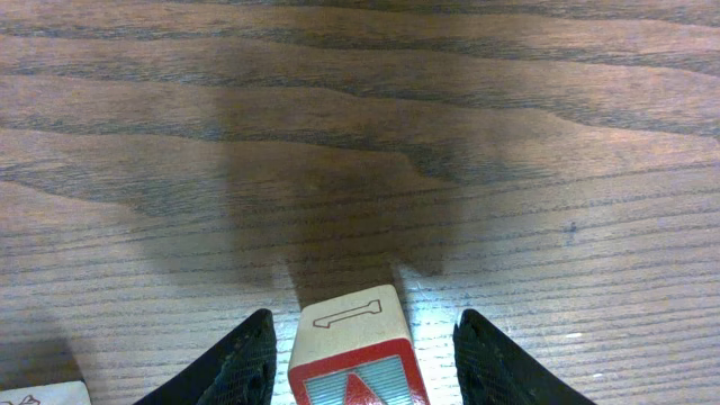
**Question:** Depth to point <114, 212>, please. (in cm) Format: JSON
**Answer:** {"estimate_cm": 10.1}

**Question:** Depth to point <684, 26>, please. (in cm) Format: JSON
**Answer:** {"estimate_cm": 10.0}

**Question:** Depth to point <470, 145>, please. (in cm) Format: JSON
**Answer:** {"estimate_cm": 10.3}

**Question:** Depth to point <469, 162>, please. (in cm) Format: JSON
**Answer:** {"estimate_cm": 10.4}

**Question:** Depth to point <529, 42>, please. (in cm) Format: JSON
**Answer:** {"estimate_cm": 9.8}

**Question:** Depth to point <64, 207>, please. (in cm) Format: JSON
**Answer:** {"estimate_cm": 10.0}

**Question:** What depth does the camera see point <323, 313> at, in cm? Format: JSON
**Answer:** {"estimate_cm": 10.0}

